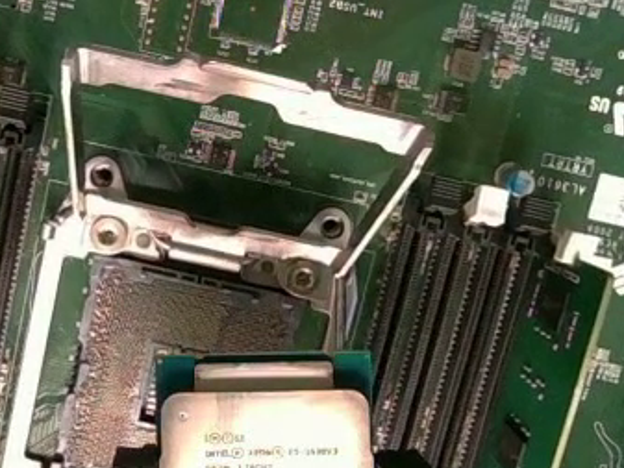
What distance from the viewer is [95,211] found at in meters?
0.160

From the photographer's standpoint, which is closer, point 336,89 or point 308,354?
point 308,354

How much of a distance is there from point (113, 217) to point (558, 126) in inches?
4.20

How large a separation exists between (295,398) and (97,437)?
6.2 cm

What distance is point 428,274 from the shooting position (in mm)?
179

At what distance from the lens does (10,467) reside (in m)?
0.177

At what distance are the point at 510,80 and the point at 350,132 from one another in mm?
39

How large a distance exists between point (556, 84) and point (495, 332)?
6.0 cm

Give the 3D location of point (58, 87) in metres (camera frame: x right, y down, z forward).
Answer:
(-0.059, -0.034, 0.164)

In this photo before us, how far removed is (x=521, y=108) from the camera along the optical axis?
17.8 centimetres

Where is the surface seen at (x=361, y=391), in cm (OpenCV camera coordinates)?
(0.9, 3.1, 14.8)

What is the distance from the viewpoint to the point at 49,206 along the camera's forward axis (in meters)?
0.168

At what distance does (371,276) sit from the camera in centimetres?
18.1

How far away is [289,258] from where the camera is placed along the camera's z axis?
0.563 ft

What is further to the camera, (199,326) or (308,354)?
(199,326)

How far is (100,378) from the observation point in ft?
0.571

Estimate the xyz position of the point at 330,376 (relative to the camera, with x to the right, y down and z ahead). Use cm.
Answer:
(0.3, 2.8, 14.8)

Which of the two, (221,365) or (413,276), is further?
(413,276)

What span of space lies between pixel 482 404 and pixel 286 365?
6.2cm

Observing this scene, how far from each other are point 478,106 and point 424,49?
0.74 inches

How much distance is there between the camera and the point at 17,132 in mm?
152
